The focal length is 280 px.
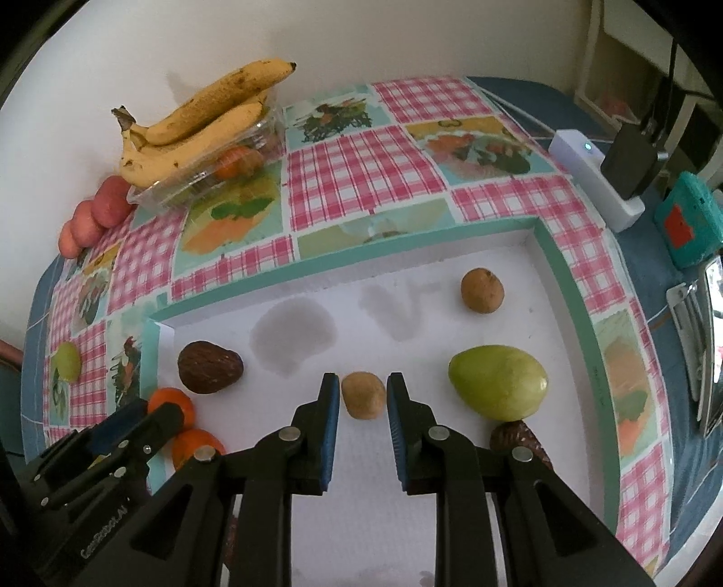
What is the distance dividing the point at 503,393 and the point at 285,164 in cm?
26.2

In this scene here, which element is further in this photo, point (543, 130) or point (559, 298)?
point (543, 130)

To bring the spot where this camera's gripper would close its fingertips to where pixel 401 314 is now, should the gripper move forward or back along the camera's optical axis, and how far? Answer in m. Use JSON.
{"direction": "forward", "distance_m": 0.036}

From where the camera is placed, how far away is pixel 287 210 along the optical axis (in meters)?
0.205

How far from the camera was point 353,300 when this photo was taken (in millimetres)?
173

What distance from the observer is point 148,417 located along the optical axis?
0.337 ft

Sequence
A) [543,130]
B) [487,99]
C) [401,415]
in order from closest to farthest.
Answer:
[401,415], [543,130], [487,99]

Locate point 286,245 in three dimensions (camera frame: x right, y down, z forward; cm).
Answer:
(-5.4, -4.7, 19.3)

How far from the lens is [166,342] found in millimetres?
180

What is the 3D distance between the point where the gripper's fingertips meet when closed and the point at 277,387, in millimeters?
62

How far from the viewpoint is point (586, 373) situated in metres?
0.121

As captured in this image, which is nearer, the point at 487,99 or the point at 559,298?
the point at 559,298

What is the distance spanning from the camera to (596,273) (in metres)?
0.152

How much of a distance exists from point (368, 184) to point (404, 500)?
21.8 centimetres

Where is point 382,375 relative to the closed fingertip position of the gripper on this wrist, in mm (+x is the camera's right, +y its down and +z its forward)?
(12, 0, 25)

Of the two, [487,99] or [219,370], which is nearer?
[219,370]

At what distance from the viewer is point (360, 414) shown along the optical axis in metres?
0.136

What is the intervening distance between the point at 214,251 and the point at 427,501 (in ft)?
0.773

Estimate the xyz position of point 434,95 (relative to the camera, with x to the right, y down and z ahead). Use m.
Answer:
(0.091, -0.260, 0.253)

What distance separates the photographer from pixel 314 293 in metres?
0.179

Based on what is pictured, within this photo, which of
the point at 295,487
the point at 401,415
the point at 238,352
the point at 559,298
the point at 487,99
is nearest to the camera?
the point at 295,487

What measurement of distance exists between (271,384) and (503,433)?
13.7 cm

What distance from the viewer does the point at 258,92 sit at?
0.200m

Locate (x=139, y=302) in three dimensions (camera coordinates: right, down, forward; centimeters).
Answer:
(-21.5, -0.8, 20.8)

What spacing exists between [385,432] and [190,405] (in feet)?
0.425

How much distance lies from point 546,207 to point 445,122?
5.68 inches

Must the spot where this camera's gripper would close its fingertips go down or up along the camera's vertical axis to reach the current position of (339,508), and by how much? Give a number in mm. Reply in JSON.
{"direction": "down", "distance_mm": 78}
